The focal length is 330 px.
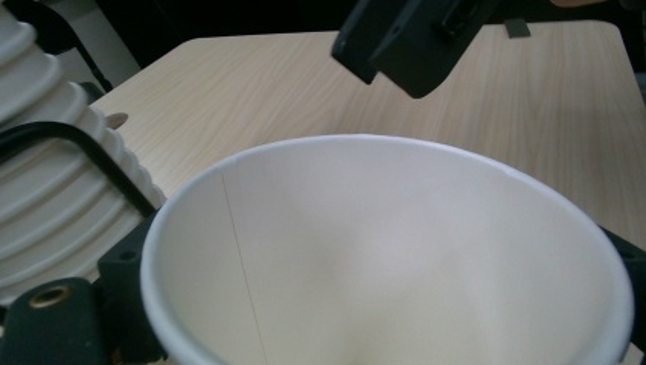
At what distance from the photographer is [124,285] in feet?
0.203

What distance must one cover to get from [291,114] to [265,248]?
0.252 m

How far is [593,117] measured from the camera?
0.245 metres

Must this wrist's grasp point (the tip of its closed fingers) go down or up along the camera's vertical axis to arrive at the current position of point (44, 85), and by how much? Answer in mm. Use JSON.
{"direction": "up", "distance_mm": 43}

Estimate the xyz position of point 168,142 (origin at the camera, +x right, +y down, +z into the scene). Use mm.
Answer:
(-160, -42, 340)

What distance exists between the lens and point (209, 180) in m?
0.081

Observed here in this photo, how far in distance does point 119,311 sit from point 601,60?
1.288 feet

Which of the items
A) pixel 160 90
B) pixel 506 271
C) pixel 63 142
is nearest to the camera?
pixel 506 271

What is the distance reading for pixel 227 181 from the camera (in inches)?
3.33

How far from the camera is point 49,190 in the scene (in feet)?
0.403

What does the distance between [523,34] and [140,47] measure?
1.308m

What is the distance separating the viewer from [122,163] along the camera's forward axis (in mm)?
155

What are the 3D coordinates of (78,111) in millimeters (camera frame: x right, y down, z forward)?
(-101, -29, 135)

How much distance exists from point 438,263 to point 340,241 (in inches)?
1.15

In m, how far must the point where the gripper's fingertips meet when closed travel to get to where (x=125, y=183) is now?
0.103

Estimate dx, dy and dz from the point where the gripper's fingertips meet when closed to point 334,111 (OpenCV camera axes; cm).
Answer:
(0.1, -7.6, 20.5)

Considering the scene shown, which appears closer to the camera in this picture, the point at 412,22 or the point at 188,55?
the point at 412,22

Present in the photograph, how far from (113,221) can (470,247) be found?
146 millimetres

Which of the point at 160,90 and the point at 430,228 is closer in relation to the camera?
the point at 430,228

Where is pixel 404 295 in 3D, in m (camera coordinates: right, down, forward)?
(0.025, 0.035, 0.102)

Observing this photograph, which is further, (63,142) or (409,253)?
(63,142)

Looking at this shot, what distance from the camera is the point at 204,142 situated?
326 millimetres

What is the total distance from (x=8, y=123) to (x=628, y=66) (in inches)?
16.23

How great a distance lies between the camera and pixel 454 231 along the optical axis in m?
0.091

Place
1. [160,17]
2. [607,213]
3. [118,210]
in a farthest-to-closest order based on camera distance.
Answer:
[160,17] > [607,213] > [118,210]

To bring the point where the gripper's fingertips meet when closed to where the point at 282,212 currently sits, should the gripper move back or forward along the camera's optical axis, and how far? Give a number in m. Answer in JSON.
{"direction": "back", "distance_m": 0.019}

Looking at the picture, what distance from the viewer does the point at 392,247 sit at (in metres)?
0.101
